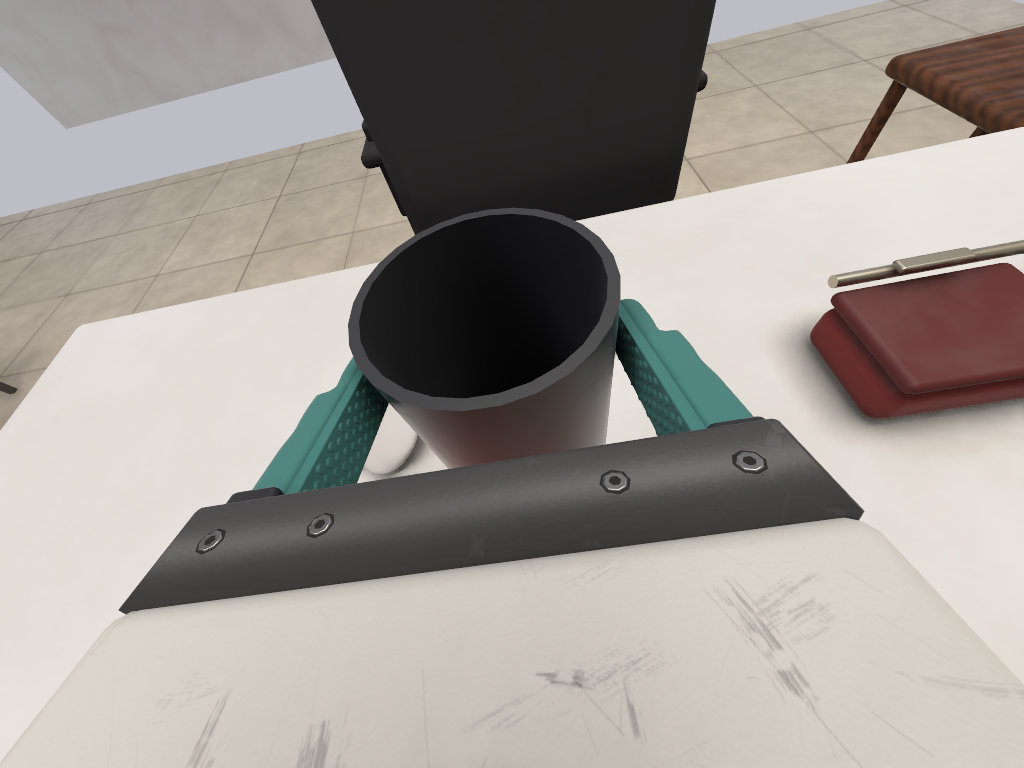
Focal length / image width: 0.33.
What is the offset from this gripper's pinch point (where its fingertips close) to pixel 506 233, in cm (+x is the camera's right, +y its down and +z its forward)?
(0.4, -4.8, 0.3)

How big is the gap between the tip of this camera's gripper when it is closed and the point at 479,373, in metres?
0.07

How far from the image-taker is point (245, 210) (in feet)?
7.85

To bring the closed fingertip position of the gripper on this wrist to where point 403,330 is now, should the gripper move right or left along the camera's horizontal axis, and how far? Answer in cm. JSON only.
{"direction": "left", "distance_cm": 4.1}

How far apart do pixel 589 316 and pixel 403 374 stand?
84 mm

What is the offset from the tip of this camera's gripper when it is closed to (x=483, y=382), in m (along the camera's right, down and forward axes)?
(-0.012, 0.015, 0.081)

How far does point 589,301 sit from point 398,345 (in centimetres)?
8.2

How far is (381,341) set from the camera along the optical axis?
0.467ft

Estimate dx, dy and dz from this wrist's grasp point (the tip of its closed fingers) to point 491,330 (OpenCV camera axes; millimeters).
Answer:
(-5, -14, 51)

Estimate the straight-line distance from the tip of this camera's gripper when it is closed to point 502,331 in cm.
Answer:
5.5

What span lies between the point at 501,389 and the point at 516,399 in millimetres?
149

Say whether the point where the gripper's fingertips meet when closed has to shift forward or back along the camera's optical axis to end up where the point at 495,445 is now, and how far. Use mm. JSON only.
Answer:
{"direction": "back", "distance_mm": 31}

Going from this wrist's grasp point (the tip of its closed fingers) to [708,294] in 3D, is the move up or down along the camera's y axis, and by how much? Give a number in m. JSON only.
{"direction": "up", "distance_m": 0.093}

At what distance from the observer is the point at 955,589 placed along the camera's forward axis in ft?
0.87

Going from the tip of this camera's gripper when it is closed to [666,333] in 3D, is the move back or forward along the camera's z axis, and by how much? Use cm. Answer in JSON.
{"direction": "back", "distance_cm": 3.7}

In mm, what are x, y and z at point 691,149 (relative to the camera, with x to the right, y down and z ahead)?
(932, -1218, 1914)

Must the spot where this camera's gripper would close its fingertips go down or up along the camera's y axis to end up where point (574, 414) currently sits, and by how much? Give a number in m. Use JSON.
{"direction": "down", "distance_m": 0.026}

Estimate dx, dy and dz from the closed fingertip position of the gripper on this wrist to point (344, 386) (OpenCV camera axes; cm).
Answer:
(-5.1, 1.7, -2.5)

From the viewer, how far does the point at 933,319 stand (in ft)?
1.01

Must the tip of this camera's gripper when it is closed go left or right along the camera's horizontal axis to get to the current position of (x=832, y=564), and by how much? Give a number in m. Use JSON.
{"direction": "right", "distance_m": 0.044}
